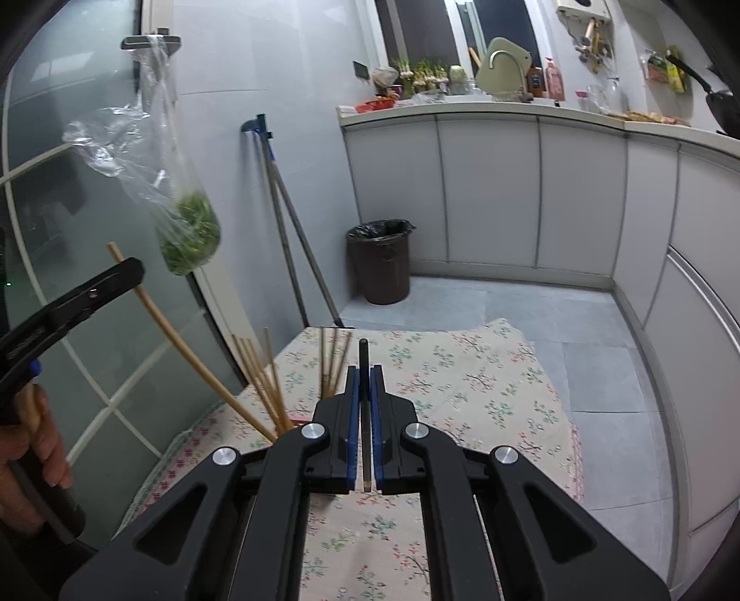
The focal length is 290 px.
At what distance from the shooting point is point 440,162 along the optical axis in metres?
1.003

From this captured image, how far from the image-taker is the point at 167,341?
1.326ft

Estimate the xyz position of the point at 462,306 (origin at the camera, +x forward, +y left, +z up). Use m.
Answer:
(1.104, -0.396, -0.004)

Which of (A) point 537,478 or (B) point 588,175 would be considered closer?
(A) point 537,478

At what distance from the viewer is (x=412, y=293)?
1.246m

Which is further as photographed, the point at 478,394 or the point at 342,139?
the point at 342,139

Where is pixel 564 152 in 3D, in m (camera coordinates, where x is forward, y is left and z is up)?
(0.763, -0.761, 0.582)

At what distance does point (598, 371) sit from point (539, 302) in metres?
0.419

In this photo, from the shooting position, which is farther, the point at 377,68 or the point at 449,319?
the point at 377,68

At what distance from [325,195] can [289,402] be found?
0.790 m

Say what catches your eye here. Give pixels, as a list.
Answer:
- dark chopstick (364, 416)

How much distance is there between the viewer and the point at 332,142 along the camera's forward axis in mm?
1007

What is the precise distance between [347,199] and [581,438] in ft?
4.005

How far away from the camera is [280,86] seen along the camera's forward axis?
0.684 metres

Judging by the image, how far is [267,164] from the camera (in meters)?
0.599

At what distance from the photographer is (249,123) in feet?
1.868

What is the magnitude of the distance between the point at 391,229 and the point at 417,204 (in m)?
0.157

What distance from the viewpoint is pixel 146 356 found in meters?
0.365
